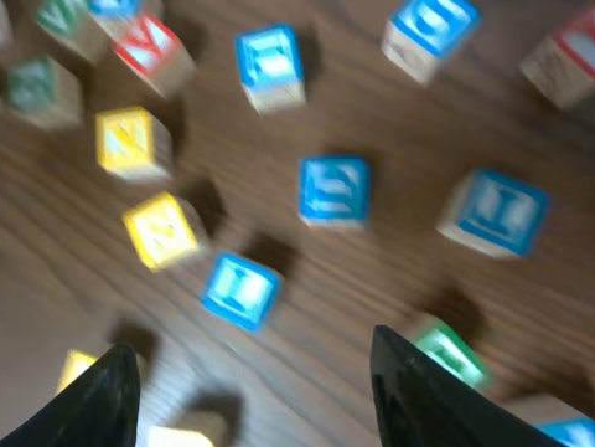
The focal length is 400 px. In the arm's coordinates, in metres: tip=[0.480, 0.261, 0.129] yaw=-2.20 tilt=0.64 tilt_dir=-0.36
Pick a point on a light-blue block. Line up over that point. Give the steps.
Light-blue block: at (243, 284)
Where the gripper would land: (287, 328)
Offset right in the image ≈ -0.019 m
Offset up in the image ≈ 0.022 m
Image right, in the arm's axes = (cos(yaw), sin(yaw)) = (cos(-2.20), sin(-2.20)) = (-0.589, -0.808)
Image up, in the arm's axes = (-sin(yaw), cos(yaw)) = (0.808, -0.589)
Move = offset right · image right + offset up · image up = -0.019 · (-0.589, -0.808) + 0.022 · (0.808, -0.589) = (0.029, 0.002) m
Target = tip + move = (0.480, 0.261) + (0.029, 0.002) = (0.509, 0.263) m
Length of the move = √(0.029² + 0.002²) = 0.029 m
Lined up to begin with (within 0.02 m)? 0.029 ≥ 0.02, so no
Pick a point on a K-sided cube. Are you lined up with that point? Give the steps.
K-sided cube: at (495, 211)
Where the gripper would land: (287, 328)
Offset right in the image ≈ 0.097 m
Offset up in the image ≈ 0.055 m
Image right, in the arm's axes = (cos(yaw), sin(yaw)) = (cos(-2.20), sin(-2.20)) = (-0.589, -0.808)
Image up, in the arm's axes = (-sin(yaw), cos(yaw)) = (0.808, -0.589)
Move = offset right · image right + offset up · image up = 0.097 · (-0.589, -0.808) + 0.055 · (0.808, -0.589) = (-0.013, -0.111) m
Target = tip + move = (0.480, 0.261) + (-0.013, -0.111) = (0.467, 0.150) m
Length of the move = √((-0.013)² + (-0.111)²) = 0.112 m
Lined up (within 0.02 m)? 0.112 ≥ 0.02, so no
